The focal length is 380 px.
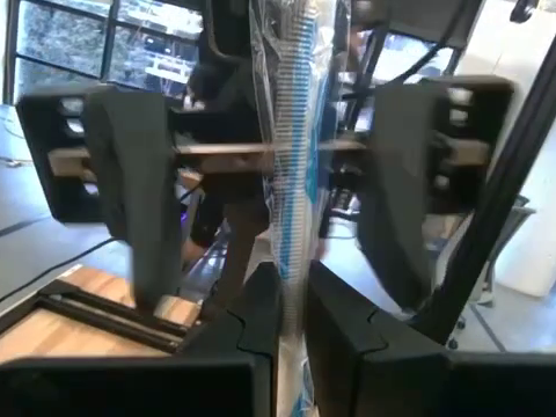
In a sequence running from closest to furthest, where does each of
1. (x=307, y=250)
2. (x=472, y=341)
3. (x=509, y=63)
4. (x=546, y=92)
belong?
(x=307, y=250)
(x=546, y=92)
(x=472, y=341)
(x=509, y=63)

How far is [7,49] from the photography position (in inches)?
183.34

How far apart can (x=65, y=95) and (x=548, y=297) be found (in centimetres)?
561.9

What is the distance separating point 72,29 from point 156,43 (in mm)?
1107

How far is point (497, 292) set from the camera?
4.27m

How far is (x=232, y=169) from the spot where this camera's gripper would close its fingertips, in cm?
6.1

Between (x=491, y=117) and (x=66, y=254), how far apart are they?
289.4 centimetres

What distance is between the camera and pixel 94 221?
0.16 metres

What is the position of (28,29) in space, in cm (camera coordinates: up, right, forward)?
(230.2, -320.8, 461.9)

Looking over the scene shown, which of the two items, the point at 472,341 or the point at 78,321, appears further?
the point at 472,341

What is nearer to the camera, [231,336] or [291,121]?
[231,336]

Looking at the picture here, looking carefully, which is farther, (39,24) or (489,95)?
(39,24)

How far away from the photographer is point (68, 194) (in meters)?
0.15

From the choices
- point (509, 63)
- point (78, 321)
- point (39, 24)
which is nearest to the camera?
point (78, 321)

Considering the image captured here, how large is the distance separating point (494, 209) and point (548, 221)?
4.22 meters

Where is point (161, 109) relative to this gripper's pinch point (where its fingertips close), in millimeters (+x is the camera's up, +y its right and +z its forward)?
(53, -43, 14)

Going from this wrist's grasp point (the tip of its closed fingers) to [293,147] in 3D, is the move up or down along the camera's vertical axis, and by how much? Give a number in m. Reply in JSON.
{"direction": "up", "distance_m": 0.036}

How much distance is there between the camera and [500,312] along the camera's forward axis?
376.5 centimetres

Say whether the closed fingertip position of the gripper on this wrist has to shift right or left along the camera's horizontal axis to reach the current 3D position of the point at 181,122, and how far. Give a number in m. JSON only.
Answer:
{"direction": "left", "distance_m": 0.042}

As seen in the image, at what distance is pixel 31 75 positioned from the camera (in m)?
4.74

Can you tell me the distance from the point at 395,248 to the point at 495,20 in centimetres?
495.2

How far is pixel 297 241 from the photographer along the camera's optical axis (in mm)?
99

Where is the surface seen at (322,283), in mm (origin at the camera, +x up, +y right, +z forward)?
(-18, 11, 91)

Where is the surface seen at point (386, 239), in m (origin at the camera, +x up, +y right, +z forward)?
(-0.008, 0.029, 0.103)

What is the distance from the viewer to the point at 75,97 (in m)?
0.13

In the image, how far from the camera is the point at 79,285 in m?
0.82

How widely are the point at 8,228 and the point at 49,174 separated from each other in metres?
3.14
